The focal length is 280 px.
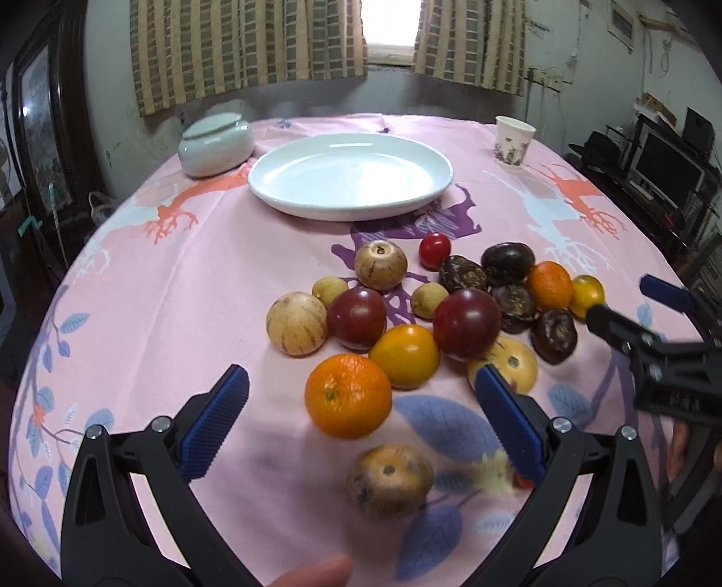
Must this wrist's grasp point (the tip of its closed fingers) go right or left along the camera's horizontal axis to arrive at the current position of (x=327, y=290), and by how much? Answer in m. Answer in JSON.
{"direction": "left", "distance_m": 0.023}

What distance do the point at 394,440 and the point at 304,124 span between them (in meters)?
0.607

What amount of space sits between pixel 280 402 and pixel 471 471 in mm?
123

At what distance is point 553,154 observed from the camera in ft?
1.550

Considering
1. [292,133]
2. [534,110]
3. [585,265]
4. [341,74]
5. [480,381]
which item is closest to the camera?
[480,381]

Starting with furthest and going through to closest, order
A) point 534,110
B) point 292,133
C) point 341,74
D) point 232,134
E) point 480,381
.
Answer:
point 534,110 → point 341,74 → point 292,133 → point 232,134 → point 480,381

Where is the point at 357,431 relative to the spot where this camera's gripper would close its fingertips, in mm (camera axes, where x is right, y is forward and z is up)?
(-2, -6, -38)

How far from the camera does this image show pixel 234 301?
20.8 centimetres

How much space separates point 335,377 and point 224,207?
0.902 ft

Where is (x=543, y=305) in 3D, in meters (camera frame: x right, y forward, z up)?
(0.148, 0.190, -0.015)

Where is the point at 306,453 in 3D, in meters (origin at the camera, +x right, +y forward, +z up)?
(-0.031, 0.134, -0.094)

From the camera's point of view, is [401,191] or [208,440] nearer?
[208,440]

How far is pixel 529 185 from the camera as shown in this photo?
14.21 inches

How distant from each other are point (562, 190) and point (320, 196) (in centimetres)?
39.0

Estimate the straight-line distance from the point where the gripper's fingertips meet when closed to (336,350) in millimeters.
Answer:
56

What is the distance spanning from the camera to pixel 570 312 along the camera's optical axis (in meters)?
0.201

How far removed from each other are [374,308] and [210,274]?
0.159 meters

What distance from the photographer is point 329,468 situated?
5.04 inches

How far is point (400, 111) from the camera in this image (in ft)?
3.100

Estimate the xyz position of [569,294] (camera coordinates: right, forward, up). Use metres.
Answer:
(0.175, 0.185, -0.007)

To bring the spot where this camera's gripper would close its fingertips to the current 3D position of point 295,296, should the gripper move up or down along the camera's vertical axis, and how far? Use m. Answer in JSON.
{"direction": "up", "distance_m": 0.028}

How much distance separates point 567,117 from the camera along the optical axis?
2.931ft

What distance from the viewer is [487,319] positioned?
135 millimetres

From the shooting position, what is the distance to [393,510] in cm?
9.3

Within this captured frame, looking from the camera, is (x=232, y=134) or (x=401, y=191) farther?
(x=232, y=134)

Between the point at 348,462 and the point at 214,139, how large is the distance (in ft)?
1.477

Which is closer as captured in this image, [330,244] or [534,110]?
[330,244]
